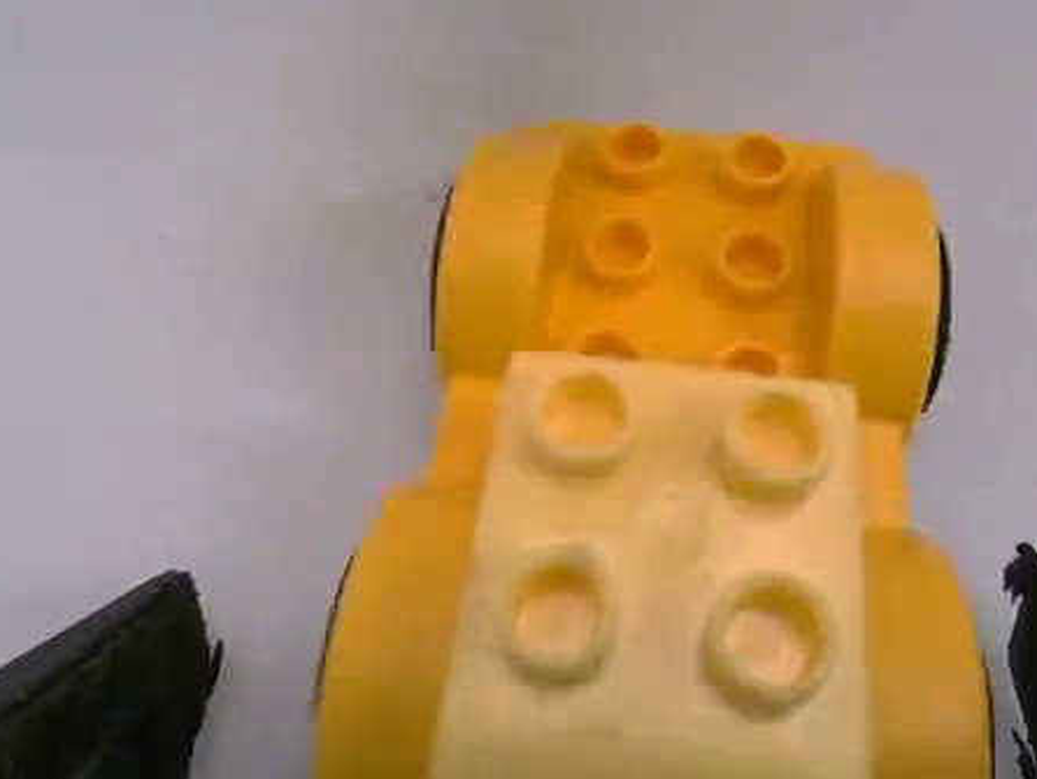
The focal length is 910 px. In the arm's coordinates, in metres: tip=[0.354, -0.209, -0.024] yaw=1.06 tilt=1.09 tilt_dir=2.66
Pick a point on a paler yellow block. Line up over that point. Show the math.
Paler yellow block: at (645, 649)
Going straight down, the gripper lands at: (610, 615)
Error right in the image ~ 0.003 m
Error up in the image ~ -0.010 m
Image right, in the arm's axes = (cos(yaw), sin(yaw)) = (cos(1.06), sin(1.06)) = (0.489, 0.872)
Image up, in the arm's axes = (-sin(yaw), cos(yaw)) = (-0.872, 0.489)
Move = error right * image right + error up * image up = 0.003 * (0.489, 0.872) + (-0.010) * (-0.872, 0.489) = (0.010, -0.002) m
New position = tip + move = (0.354, -0.209) + (0.010, -0.002) = (0.364, -0.211) m
Distance to move = sqrt(0.010**2 + (-0.002)**2) = 0.010 m
Lined up before the move (within 0.02 m)? 0.010 < 0.02, so yes
